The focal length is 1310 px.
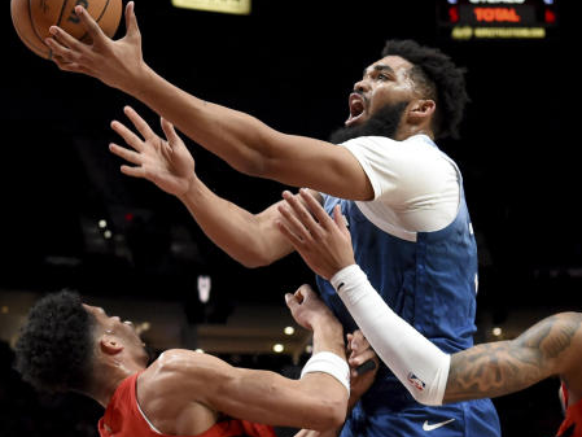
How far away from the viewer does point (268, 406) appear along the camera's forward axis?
12.2 ft

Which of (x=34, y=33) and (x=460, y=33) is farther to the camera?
(x=460, y=33)

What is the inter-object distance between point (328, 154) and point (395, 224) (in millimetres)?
423

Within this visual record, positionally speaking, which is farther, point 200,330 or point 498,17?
point 200,330

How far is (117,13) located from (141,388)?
129 centimetres

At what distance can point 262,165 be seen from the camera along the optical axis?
357cm

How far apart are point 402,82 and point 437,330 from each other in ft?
2.90

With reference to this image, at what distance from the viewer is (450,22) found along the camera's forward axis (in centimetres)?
1606

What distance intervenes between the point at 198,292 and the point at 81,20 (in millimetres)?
19805

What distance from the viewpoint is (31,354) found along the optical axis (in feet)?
13.6

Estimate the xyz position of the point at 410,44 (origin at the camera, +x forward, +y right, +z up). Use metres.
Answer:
(4.48, 0.41, 0.59)

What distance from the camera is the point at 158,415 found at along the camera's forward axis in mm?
3812

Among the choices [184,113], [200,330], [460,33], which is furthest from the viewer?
[200,330]

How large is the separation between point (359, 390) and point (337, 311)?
0.89 feet

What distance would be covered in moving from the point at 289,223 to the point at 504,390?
2.44 ft

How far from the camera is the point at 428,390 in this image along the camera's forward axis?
325 centimetres

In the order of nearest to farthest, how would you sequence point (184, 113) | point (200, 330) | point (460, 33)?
point (184, 113)
point (460, 33)
point (200, 330)

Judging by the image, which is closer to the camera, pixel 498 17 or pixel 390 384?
pixel 390 384

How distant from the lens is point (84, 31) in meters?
3.91

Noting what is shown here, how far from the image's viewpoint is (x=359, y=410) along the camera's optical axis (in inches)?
160

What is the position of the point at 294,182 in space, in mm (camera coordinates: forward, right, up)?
(3667, 11, 101)

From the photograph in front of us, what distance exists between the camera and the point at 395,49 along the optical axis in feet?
14.6

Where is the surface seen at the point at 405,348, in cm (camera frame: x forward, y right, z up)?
(327, 29, -33)
